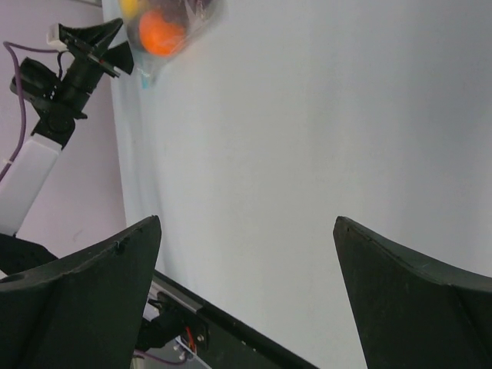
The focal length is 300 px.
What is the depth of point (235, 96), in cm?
47.8
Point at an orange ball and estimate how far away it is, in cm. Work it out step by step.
Location: (163, 38)
Endpoints: (140, 22), (180, 49)
Size in pixels = sqrt((180 - 140)^2 + (49 - 22)^2) = 48 px
True size: about 8.3 cm
Depth = focal length * true size / size in pixels = 300 * 8.3 / 48 = 51.9 cm
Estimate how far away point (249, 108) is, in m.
0.463
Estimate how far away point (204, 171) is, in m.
0.562
